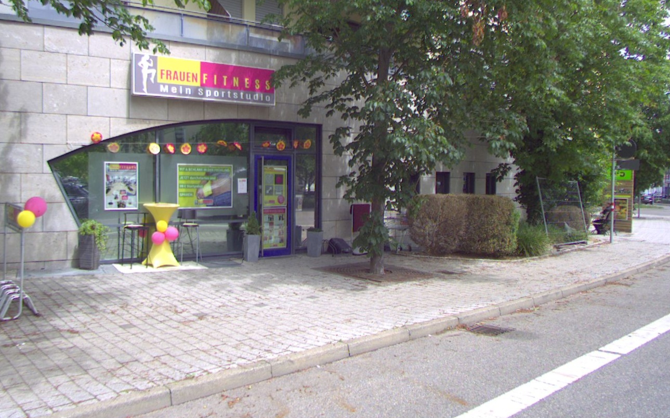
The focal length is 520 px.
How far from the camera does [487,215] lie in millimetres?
12262

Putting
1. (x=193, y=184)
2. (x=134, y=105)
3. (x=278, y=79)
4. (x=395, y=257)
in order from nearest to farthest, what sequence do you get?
(x=134, y=105) < (x=193, y=184) < (x=278, y=79) < (x=395, y=257)

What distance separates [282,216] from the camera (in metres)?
11.5

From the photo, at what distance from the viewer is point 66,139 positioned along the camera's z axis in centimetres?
862

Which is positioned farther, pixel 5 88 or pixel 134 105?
pixel 134 105

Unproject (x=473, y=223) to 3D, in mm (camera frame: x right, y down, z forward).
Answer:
(3136, 304, 12454)

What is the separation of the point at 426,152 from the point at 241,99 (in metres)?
4.13

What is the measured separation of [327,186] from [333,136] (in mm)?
2017

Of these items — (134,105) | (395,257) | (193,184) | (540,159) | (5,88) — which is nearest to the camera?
(5,88)

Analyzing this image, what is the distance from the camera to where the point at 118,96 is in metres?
9.09

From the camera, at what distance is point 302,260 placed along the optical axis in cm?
1060

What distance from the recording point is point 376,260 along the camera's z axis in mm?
9933

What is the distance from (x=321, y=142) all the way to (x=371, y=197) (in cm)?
276

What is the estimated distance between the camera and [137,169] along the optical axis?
938 cm

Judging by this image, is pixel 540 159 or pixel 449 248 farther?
pixel 540 159

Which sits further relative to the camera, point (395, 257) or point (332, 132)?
point (395, 257)

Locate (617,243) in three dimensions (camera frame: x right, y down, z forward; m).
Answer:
(8.34, 0.96, 16.71)

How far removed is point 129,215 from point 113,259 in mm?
852

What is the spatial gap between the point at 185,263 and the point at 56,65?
4151 millimetres

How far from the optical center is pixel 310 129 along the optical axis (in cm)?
1396

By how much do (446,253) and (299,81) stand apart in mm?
5128

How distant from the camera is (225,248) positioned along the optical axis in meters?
10.8

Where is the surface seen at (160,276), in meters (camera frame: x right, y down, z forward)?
(-2.89, 1.08, 8.30)
